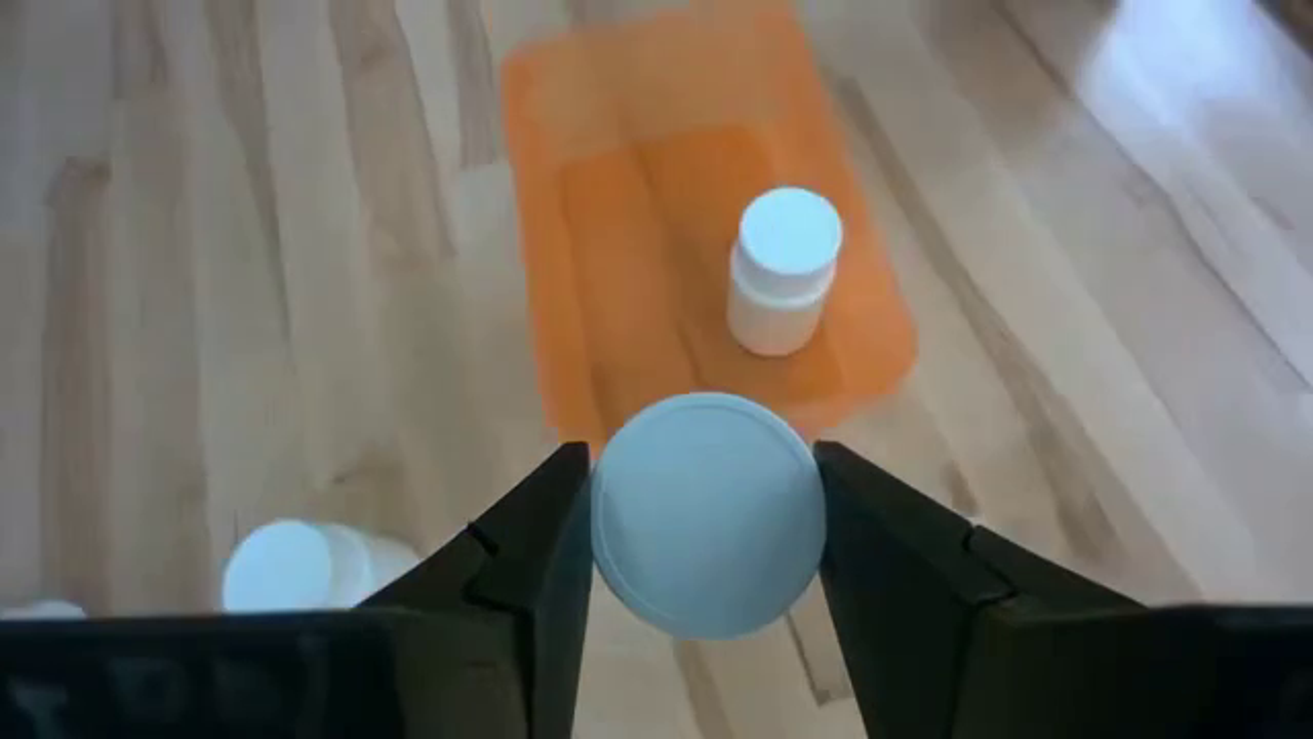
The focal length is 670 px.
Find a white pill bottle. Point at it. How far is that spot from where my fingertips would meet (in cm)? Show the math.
Where the fingertips would meet: at (717, 480), depth ≈ 10.9 cm
White pill bottle: at (790, 226), depth ≈ 23.3 cm
Forward = object depth - fingertip depth = 23.3 - 10.9 = 12.4 cm
Right of the fingertips ≈ 3.8 cm
Down from the fingertips ≈ -6.7 cm
Straight-line distance = sqrt(forward^2 + right^2 + down^2) = sqrt(12.4^2 + 3.8^2 + (-6.7)^2) = 14.6 cm
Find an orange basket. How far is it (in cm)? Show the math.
Location: (667, 109)
Edge pixels: (524, 252), (864, 207)
Size in the image = sqrt((864 - 524)^2 + (252 - 207)^2) = 343 px
Actual size ≈ 16.4 cm
Distance = focal length * actual size / size in the image = 670 * 16.4 / 343 = 32.0 cm
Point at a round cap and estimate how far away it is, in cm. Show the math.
Location: (708, 499)
Edge pixels: (707, 395), (707, 637)
Size in the image = 637 - 395 = 242 px
Actual size ≈ 3.5 cm
Distance = focal length * actual size / size in the image = 670 * 3.5 / 242 = 9.7 cm
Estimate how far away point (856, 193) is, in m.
0.319
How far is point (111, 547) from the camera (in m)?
0.287
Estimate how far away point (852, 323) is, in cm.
29.6
